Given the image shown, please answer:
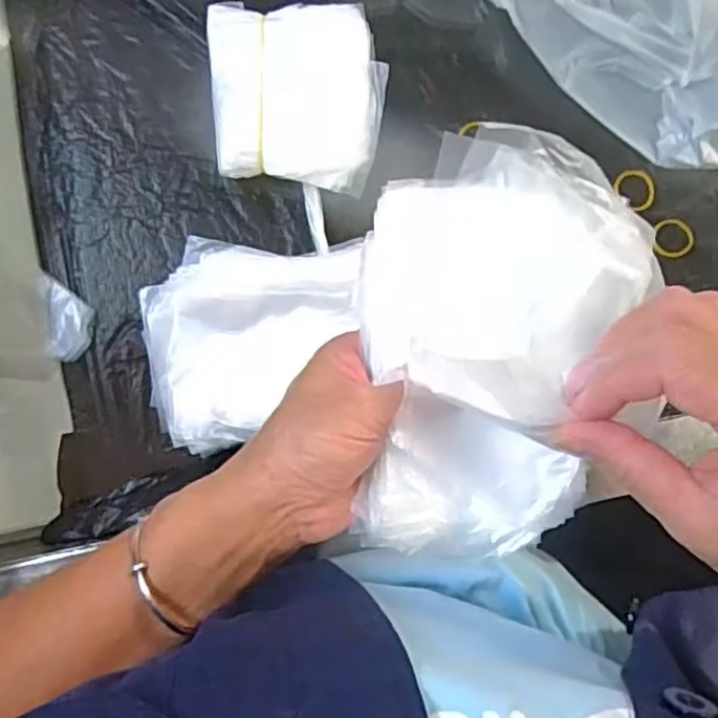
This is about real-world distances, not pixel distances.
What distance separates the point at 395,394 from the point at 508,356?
0.048 m

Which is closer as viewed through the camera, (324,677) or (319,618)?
(324,677)

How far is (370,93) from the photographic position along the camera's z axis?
402 millimetres

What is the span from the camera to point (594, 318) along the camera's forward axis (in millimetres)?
278

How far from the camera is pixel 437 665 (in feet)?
0.759

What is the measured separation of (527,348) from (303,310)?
0.145 meters

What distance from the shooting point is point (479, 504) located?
31.1 cm

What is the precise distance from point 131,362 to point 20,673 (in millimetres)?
188

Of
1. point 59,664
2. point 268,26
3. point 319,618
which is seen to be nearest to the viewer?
point 319,618

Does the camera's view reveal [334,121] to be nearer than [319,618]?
No

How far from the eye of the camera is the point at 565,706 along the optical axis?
225 millimetres

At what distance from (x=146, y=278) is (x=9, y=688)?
0.226 metres

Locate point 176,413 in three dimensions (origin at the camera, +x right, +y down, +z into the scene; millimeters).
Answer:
(-99, 30, 376)

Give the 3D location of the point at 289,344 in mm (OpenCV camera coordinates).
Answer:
(-38, -8, 380)

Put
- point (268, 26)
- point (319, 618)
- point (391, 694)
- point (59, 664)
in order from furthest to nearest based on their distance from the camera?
point (268, 26)
point (59, 664)
point (319, 618)
point (391, 694)

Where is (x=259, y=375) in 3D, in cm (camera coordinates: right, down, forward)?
(-5.4, 0.9, 37.8)

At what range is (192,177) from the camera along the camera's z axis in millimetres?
417

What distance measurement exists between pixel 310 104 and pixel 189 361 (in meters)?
0.163

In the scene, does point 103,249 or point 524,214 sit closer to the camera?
point 524,214

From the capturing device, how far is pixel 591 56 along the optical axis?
42.6cm

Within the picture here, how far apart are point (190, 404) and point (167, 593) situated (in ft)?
0.389

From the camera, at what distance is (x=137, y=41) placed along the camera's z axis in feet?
1.359

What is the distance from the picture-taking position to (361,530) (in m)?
0.311
